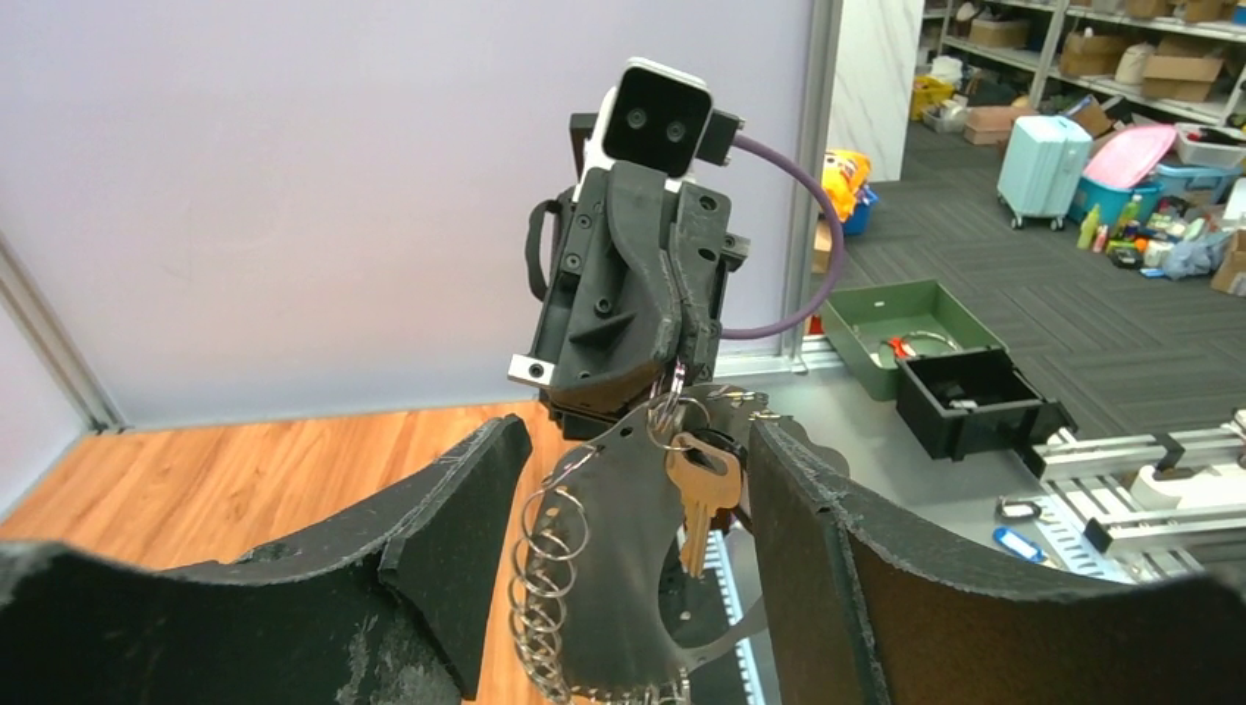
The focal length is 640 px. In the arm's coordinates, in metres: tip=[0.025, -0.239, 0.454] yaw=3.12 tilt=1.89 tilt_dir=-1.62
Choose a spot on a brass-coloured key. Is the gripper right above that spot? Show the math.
Brass-coloured key: at (703, 469)
Going straight down, the gripper lands at: (644, 628)
Offset right in the image ≈ 0.019 m
Offset up in the image ≈ 0.011 m
Image right, in the arm's axes = (cos(yaw), sin(yaw)) = (cos(3.12), sin(3.12)) = (-1.000, 0.022)
Image up, in the arm's axes = (-sin(yaw), cos(yaw)) = (-0.022, -1.000)
Move = offset right × image right + offset up × image up = 0.019 × (-1.000, 0.022) + 0.011 × (-0.022, -1.000) = (-0.019, -0.011) m
Target = tip + move = (0.025, -0.239) + (-0.019, -0.011) = (0.006, -0.250) m
Distance to move = √((-0.019)² + (-0.011)²) = 0.022 m
Lined up (within 0.02 m)? 0.022 ≥ 0.02, so no
